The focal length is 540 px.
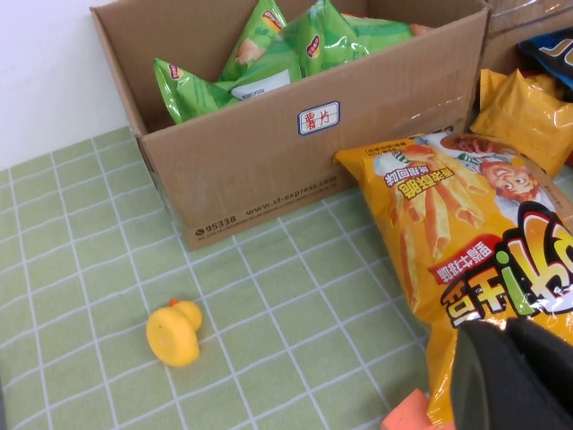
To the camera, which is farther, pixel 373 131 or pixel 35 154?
pixel 35 154

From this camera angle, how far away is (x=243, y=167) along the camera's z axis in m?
0.46

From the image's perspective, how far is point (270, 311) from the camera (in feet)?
1.54

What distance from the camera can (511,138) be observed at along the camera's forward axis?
0.53 meters

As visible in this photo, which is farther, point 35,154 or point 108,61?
point 35,154

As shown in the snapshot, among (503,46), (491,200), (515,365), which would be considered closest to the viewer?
(515,365)

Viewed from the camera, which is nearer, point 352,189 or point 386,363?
point 386,363

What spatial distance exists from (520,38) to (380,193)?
22.2cm

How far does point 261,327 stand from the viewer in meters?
0.46

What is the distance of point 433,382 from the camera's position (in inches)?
14.49

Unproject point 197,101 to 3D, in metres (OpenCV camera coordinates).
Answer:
(-0.080, -0.112, 0.502)

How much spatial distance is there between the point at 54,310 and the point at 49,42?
0.872 feet

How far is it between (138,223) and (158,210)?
24 millimetres

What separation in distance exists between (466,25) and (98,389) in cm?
41.9

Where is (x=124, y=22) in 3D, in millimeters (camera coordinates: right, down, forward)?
(-156, -196, 536)

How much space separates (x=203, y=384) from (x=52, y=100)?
1.176 ft

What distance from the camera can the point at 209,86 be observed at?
1.670 ft

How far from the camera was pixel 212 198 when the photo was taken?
0.47 m

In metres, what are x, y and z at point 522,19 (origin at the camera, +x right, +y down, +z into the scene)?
(0.218, -0.186, 0.498)

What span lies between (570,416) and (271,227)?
1.487 feet

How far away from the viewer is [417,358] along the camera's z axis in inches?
16.91

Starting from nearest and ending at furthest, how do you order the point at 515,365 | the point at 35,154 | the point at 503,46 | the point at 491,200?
the point at 515,365 < the point at 491,200 < the point at 503,46 < the point at 35,154

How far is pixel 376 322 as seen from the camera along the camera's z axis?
0.45m
